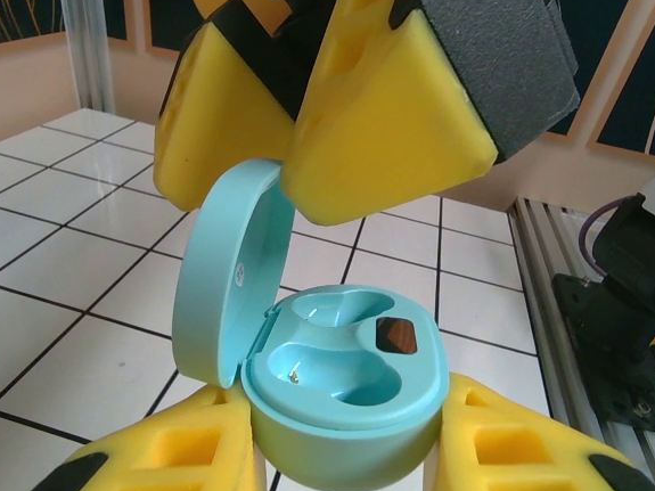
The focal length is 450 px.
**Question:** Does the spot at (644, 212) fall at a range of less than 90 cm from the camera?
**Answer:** Yes.

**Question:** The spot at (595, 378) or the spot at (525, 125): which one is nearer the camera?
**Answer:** The spot at (525, 125).

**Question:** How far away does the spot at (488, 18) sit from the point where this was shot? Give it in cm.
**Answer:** 8.0 cm.

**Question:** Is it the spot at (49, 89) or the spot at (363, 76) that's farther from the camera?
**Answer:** The spot at (49, 89).

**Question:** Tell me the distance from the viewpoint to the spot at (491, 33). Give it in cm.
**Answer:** 8.1 cm.

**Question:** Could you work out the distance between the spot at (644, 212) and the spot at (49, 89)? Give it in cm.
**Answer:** 79.4 cm.

